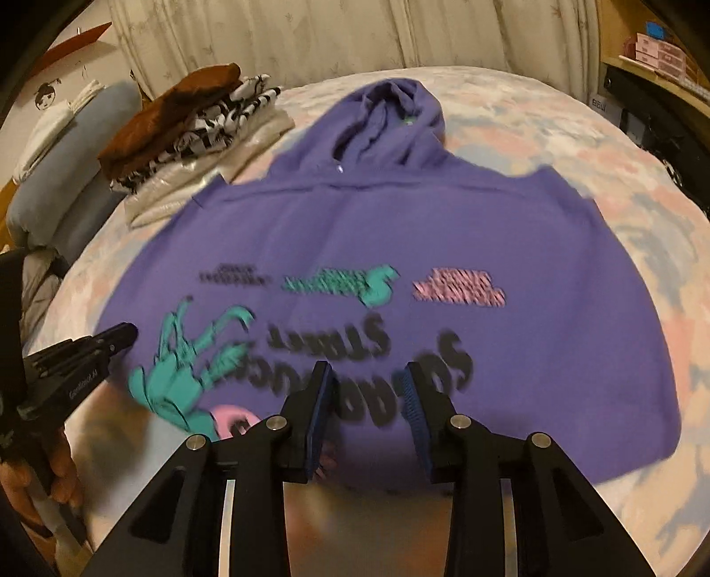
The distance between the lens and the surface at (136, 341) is 19.2cm.
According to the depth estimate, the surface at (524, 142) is 33.7cm from the camera.
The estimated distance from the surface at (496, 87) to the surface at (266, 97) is 68.4cm.
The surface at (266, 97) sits 44.6cm from the camera.
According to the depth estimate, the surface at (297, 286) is 17.8cm from the camera.
